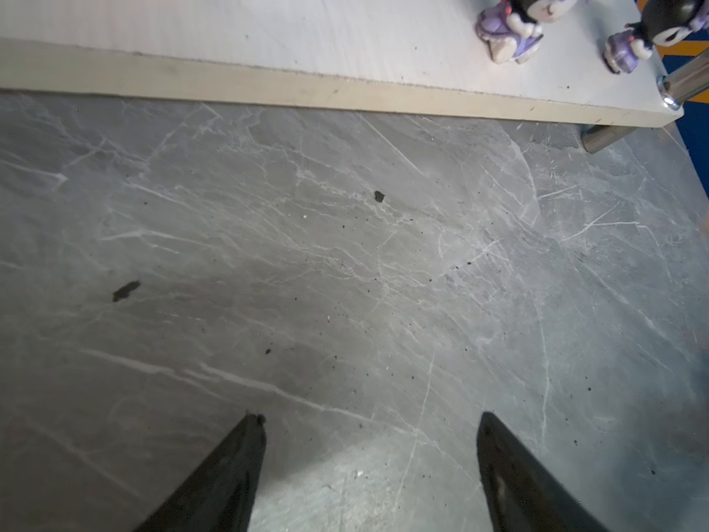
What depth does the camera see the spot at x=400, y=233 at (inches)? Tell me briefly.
Seen from the camera, the spot at x=400, y=233 lies at a depth of 7.2in.
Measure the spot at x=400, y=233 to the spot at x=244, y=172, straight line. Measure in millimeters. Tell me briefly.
The spot at x=400, y=233 and the spot at x=244, y=172 sit about 93mm from each other.
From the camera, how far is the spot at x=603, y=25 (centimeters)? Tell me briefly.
The distance between the lens and the spot at x=603, y=25 is 21.7cm.
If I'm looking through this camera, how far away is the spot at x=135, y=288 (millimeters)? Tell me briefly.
Seen from the camera, the spot at x=135, y=288 lies at a depth of 129mm.
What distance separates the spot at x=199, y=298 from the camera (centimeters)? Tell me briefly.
The spot at x=199, y=298 sits 13.7cm from the camera.
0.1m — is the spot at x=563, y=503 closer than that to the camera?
Yes
